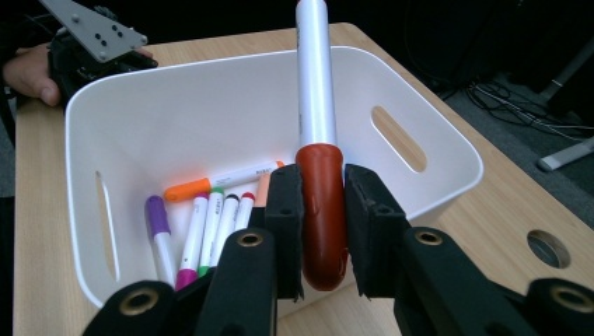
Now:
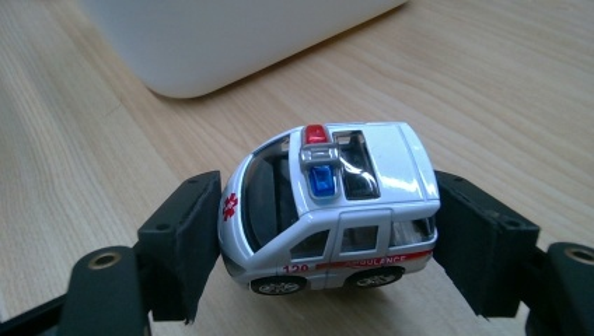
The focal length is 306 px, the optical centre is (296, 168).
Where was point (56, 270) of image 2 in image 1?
out of view
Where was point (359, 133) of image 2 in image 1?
out of view
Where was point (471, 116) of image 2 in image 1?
out of view
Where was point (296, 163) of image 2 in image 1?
out of view
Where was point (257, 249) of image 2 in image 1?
out of view
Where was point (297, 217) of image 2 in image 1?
out of view
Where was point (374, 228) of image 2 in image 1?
out of view
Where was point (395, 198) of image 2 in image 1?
out of view
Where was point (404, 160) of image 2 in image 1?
out of view
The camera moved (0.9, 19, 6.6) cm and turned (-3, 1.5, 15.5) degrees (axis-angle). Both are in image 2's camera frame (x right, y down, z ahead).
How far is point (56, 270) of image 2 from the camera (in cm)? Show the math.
Match in image 1: out of view, so can't triangulate
Estimated depth ≈ 12.6 cm
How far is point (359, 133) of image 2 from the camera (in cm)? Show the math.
Match in image 1: out of view, so can't triangulate
Estimated depth ≈ 8.5 cm
